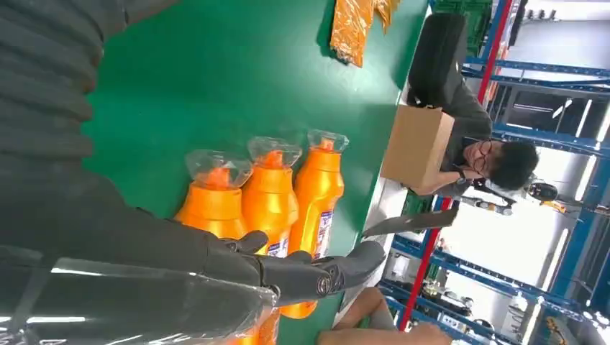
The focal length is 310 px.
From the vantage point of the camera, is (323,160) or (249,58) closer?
(249,58)

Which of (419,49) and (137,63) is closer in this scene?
(137,63)

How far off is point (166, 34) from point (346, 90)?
37.2 centimetres

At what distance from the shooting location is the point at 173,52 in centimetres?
24.9

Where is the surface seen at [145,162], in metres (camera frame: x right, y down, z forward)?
(-0.130, -0.011, 0.252)

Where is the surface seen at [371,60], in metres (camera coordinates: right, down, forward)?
(0.133, -0.230, 0.623)

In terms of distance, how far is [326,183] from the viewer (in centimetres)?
45.1

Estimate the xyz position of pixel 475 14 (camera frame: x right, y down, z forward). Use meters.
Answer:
(1.530, -1.448, 2.775)

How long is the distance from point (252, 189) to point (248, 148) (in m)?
0.049

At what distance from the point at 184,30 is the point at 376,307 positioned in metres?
1.113

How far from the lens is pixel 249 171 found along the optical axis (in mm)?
291

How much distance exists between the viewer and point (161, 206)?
0.911ft

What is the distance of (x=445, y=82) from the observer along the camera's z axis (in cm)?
87.3

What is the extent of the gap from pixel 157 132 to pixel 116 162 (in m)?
0.040

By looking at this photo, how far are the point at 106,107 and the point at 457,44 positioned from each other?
0.894 m

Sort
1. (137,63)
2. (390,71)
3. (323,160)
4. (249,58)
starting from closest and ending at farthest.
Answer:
1. (137,63)
2. (249,58)
3. (323,160)
4. (390,71)

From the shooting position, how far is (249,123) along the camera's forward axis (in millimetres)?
355

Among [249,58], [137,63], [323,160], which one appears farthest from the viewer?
[323,160]

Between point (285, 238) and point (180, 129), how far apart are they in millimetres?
178

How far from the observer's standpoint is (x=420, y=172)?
846mm

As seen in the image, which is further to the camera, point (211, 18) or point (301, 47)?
point (301, 47)

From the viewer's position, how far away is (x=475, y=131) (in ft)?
4.621

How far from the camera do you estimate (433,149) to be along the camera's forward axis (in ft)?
2.744
